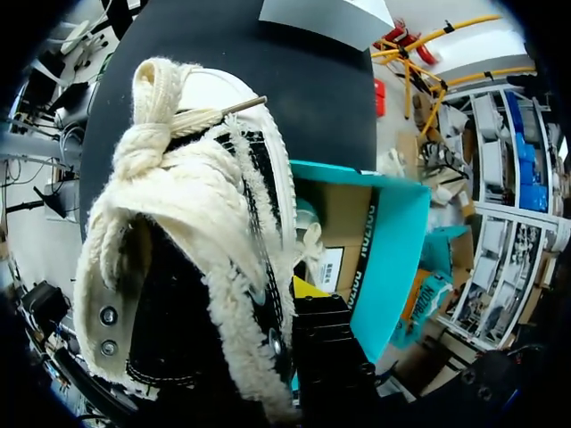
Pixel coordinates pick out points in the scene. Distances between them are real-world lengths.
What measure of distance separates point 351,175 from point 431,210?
149.4cm

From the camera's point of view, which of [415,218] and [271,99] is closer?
[415,218]

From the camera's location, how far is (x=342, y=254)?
1.316ft

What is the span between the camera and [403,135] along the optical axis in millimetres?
1304

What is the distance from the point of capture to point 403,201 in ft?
1.02

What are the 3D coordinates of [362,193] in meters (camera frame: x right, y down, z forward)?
(0.166, -0.039, 0.390)

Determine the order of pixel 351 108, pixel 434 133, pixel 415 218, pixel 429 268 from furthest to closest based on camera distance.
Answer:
pixel 434 133
pixel 429 268
pixel 351 108
pixel 415 218

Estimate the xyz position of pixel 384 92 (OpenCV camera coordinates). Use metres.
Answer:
(0.788, -0.971, 1.155)

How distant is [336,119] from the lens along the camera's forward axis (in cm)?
35.5

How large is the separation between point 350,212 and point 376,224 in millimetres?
65

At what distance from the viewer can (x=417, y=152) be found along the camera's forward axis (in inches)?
51.64

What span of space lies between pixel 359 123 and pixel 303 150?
0.517 feet

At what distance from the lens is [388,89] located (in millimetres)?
1245

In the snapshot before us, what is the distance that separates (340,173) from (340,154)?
166 millimetres

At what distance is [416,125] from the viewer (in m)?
1.39

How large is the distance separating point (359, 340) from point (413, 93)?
85.56 inches

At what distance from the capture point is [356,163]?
381 millimetres

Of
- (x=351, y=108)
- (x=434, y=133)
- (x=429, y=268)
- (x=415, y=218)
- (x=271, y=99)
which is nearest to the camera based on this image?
(x=415, y=218)

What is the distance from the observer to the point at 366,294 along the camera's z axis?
37.2 cm

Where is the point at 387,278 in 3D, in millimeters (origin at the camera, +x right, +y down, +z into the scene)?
(205, 136, 328)

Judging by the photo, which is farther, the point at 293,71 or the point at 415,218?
the point at 293,71

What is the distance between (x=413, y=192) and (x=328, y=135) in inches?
7.87

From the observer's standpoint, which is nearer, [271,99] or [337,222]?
[271,99]
